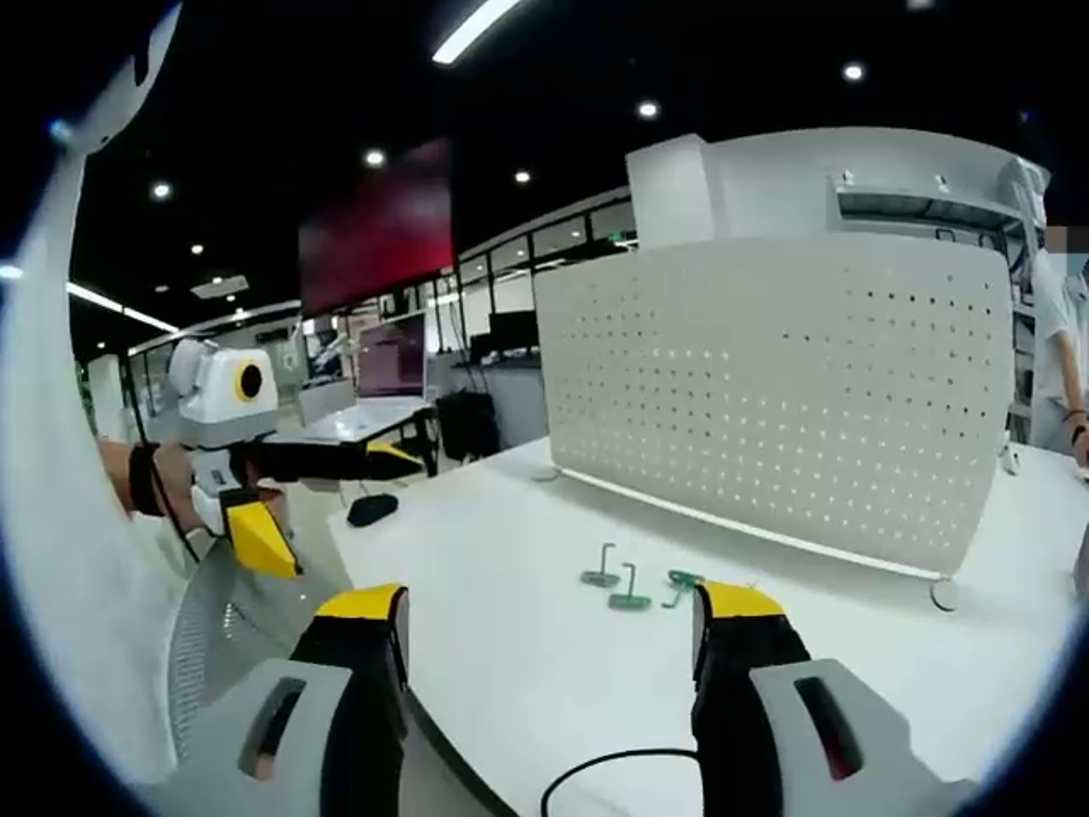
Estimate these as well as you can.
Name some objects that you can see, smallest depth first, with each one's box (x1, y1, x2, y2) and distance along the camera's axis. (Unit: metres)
- green hook: [609, 562, 652, 611], 0.332 m
- green hook: [660, 570, 703, 609], 0.342 m
- green hook: [580, 543, 619, 589], 0.374 m
- black computer mouse: [347, 494, 400, 528], 0.537 m
- large display screen: [299, 140, 453, 317], 0.705 m
- computer monitor: [356, 311, 425, 398], 0.922 m
- computer monitor: [490, 310, 539, 351], 3.023 m

